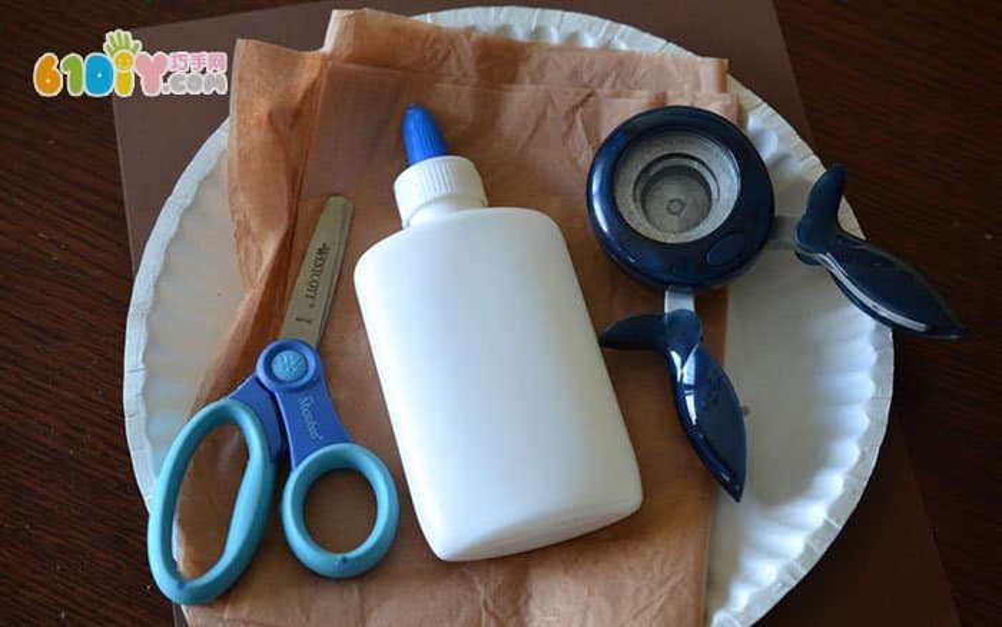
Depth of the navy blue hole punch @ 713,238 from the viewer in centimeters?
47.5 cm

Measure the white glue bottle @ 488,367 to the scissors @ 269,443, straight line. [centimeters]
6.8 cm

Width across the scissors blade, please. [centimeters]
1.2 cm

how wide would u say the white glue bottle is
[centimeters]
6.3 cm

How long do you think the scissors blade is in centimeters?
4.6 cm

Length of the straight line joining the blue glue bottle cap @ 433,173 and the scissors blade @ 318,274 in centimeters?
4.9 cm

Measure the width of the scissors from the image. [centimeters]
6.1 cm

